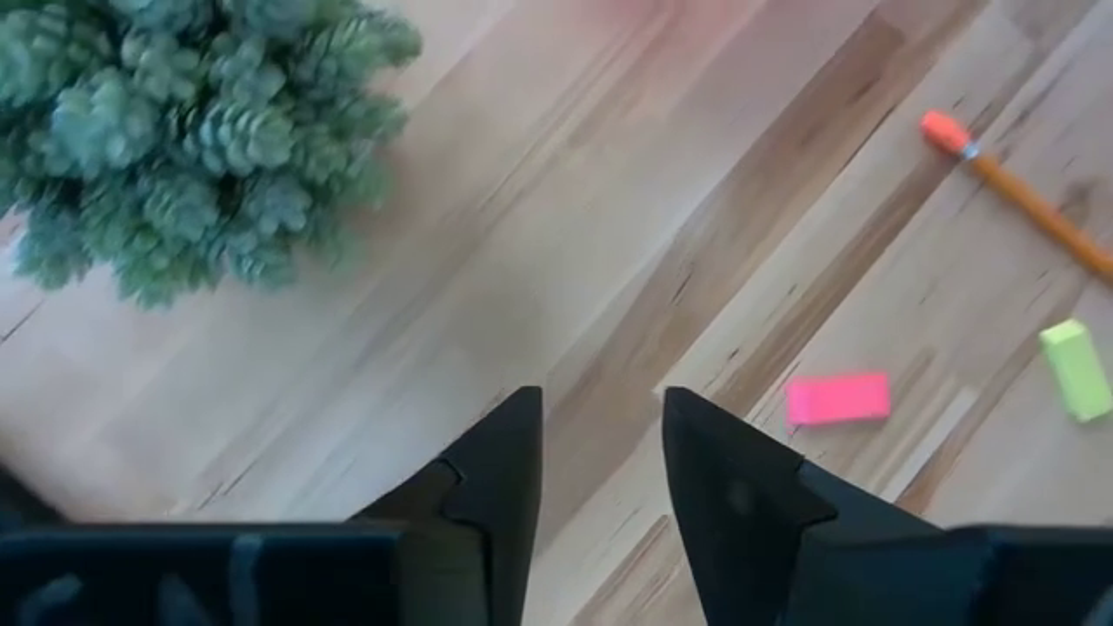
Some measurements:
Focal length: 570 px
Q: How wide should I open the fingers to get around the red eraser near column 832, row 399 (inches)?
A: 0.9 inches
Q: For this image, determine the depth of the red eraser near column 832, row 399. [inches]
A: 11.2 inches
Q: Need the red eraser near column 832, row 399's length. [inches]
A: 2.1 inches
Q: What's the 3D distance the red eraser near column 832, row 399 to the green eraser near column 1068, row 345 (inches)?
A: 5.2 inches
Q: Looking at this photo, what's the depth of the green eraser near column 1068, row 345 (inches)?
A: 11.5 inches
